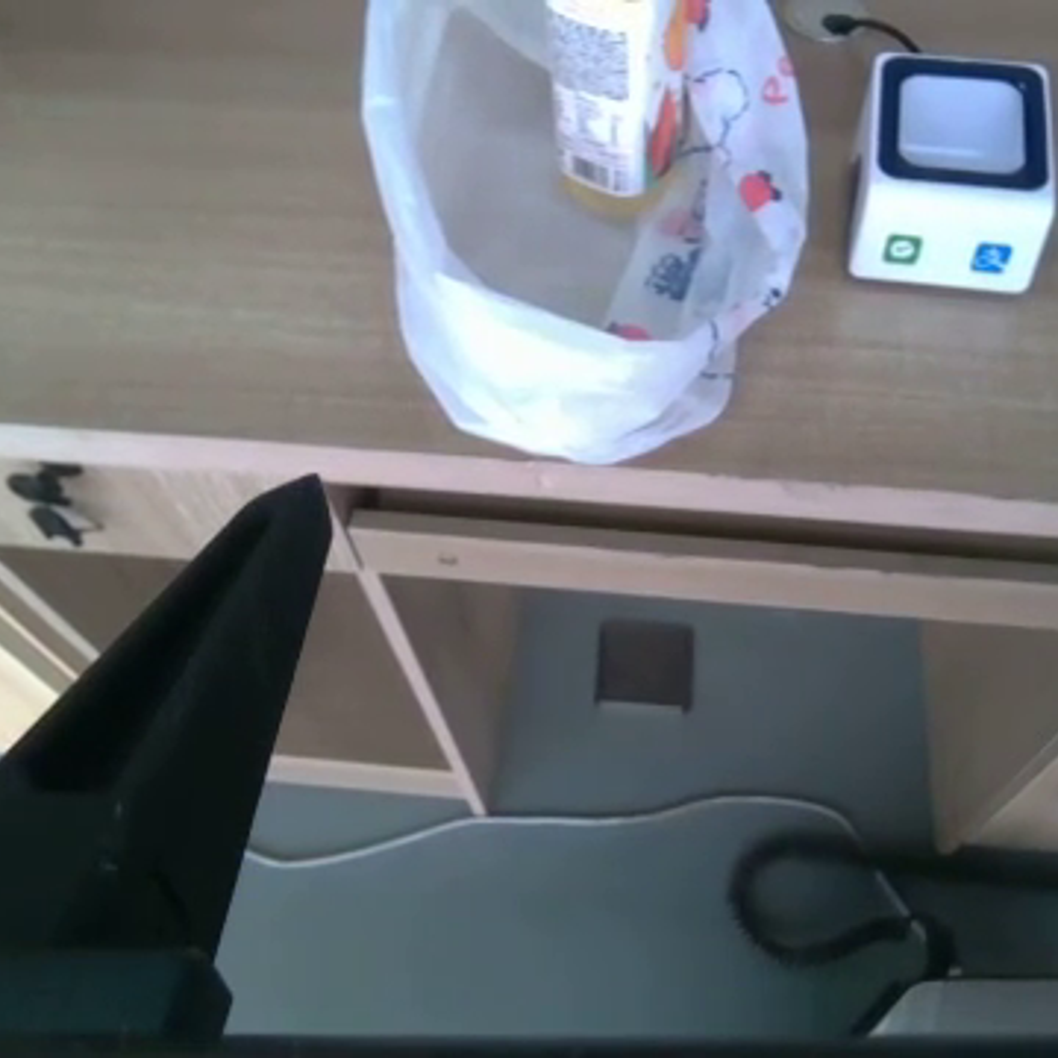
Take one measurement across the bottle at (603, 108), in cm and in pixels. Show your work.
Physical size: about 7.2 cm
Edge pixels: (553, 108), (686, 108)
Size in pixels = 686 - 553 = 133 px
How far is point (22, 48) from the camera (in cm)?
64.6
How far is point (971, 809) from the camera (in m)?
0.95
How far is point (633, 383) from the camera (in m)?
0.40
